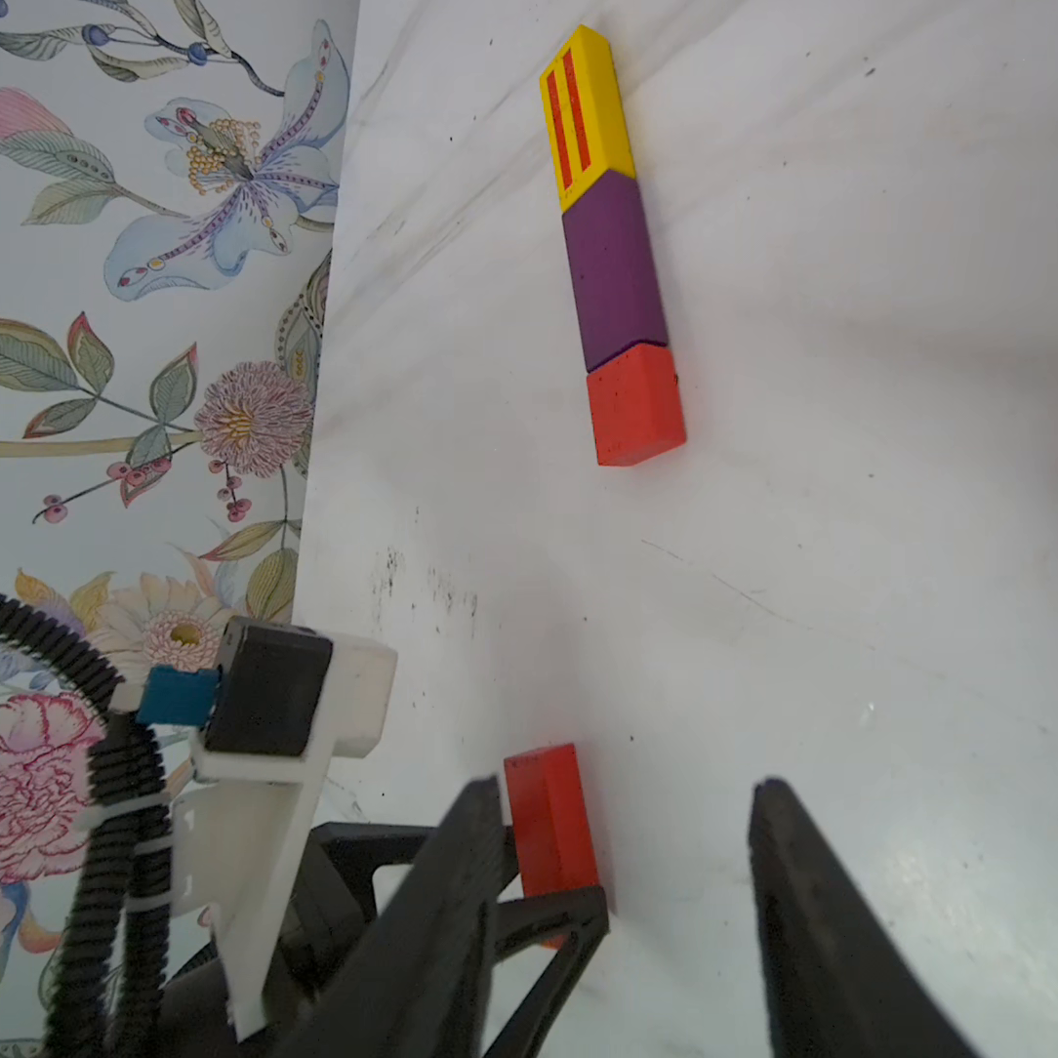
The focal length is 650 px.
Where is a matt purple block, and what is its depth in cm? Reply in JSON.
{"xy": [605, 227], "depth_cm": 22.0}
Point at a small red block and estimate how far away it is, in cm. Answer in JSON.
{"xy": [637, 419], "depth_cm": 20.4}
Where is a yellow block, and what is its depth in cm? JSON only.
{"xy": [586, 122], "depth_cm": 23.0}
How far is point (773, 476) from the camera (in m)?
0.183
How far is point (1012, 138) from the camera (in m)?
0.140
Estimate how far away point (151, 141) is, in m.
0.452
